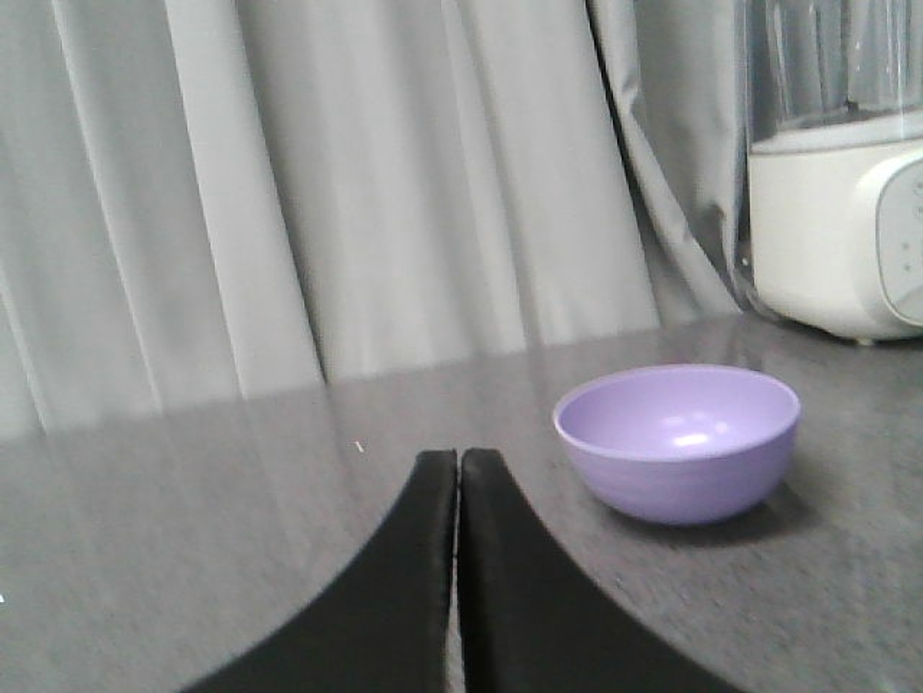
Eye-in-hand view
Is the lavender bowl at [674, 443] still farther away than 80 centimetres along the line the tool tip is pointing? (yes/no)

no

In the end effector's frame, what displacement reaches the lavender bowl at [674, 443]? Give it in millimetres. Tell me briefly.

You'd move 147 millimetres right, 176 millimetres down and 310 millimetres forward.

